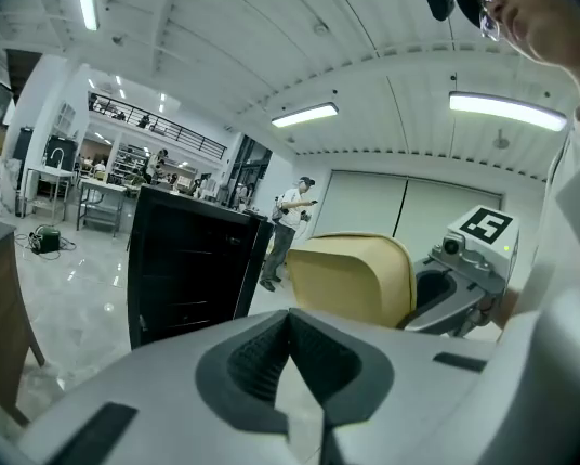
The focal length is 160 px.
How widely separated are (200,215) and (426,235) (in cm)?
336.8

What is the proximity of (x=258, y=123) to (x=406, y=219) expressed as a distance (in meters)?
3.556

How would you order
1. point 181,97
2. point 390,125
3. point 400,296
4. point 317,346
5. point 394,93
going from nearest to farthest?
point 317,346
point 400,296
point 394,93
point 390,125
point 181,97

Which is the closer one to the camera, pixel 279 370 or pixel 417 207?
pixel 279 370

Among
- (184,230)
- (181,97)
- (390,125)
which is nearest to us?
(184,230)

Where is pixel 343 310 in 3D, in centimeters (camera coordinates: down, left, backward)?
(7.9, -5.4, -15.2)

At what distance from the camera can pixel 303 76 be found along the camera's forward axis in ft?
5.350

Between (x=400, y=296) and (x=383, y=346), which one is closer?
(x=383, y=346)

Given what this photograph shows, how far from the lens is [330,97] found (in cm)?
184.1

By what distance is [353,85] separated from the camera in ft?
4.929

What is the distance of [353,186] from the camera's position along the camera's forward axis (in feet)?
11.190

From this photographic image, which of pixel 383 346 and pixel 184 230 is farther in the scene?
pixel 184 230

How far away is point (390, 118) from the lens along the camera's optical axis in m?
1.850

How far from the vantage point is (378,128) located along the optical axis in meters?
2.180

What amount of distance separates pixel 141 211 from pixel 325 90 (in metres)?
2.488

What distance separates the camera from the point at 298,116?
6.798 feet

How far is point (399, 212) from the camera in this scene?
2.776 metres

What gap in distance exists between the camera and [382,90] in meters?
1.418

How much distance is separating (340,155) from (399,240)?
224.4 cm

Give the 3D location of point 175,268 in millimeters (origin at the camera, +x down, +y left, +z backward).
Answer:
(124, 386, -482)

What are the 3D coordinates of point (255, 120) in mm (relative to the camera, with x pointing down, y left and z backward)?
(-2344, 709, -2981)

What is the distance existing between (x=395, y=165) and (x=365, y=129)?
0.976 metres

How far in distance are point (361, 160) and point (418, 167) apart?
1.142 meters
